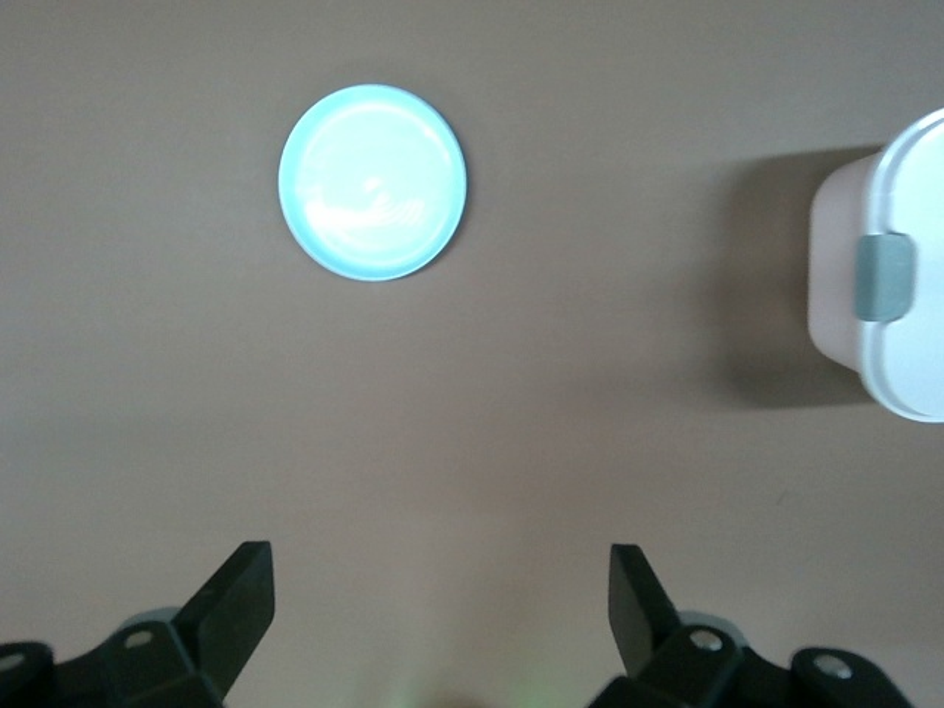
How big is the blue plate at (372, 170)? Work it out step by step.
True span ≈ 18.5 cm
Edge pixels: (372, 86), (372, 279)
Span in pixels = 279 - 86 = 193 px
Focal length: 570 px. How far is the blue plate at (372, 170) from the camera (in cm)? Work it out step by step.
Depth = focal length · true span / span in pixels = 570 · 18.5 / 193 = 54.6 cm
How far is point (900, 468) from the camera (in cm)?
61.1
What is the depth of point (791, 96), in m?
0.544
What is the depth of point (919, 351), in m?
0.435
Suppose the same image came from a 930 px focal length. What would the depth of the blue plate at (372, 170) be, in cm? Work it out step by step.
Depth = focal length · true span / span in pixels = 930 · 18.5 / 193 = 89.1 cm
